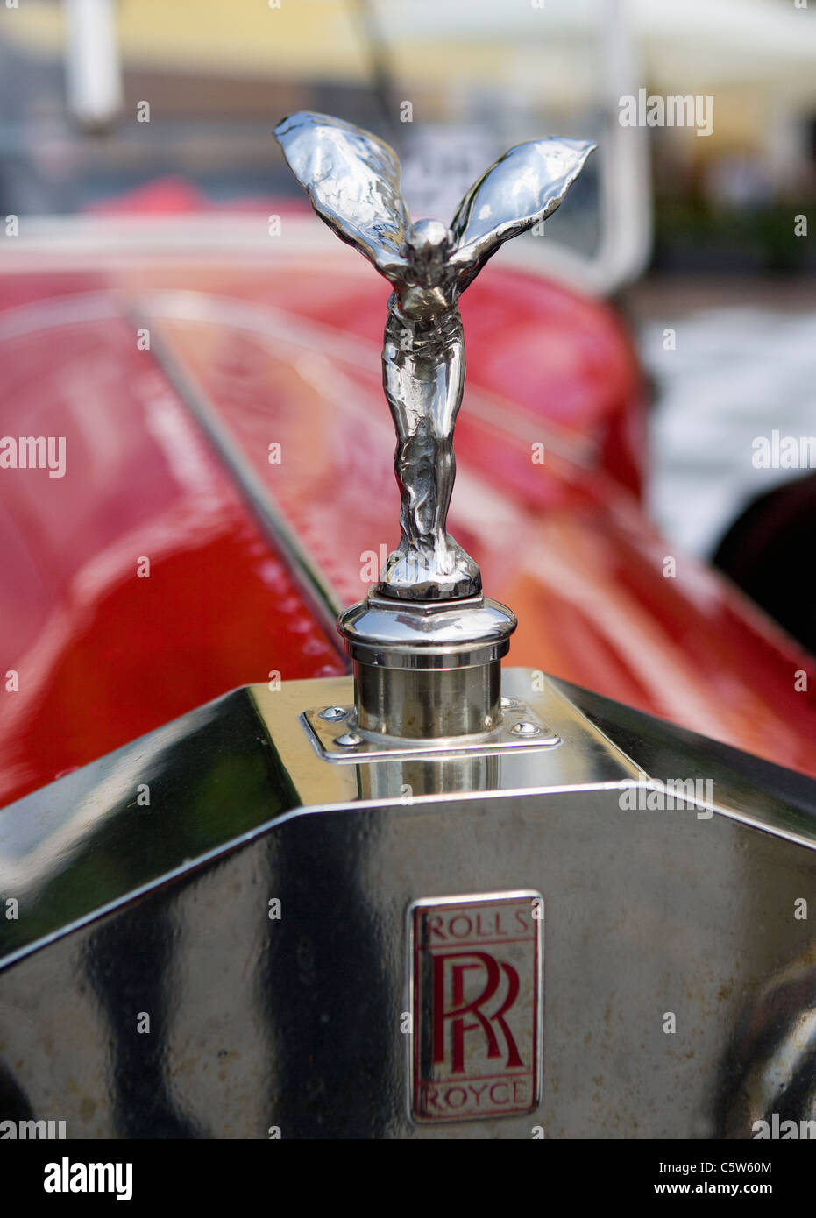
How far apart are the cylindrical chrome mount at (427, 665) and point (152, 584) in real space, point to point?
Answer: 7.3 in
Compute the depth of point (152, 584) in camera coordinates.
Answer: 27.7 in
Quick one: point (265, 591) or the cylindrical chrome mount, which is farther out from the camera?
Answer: point (265, 591)
